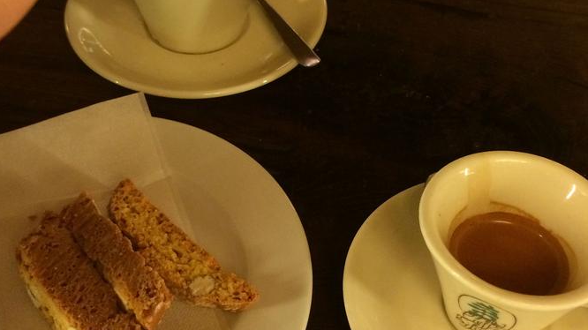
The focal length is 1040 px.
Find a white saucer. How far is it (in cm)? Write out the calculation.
Location: (191, 72)
Endpoints: (70, 42), (322, 26)
Apparent size = sqrt((322 - 70)^2 + (42 - 26)^2) = 253 px
Real size: about 12.6 cm
Depth = focal length * real size / apparent size = 1040 * 12.6 / 253 = 51.8 cm
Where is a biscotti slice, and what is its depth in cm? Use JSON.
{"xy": [79, 303], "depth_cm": 39.1}
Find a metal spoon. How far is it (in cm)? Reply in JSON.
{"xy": [289, 35], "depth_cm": 51.1}
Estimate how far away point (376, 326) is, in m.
0.392
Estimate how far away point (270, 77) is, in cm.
49.5
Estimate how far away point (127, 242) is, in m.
0.410
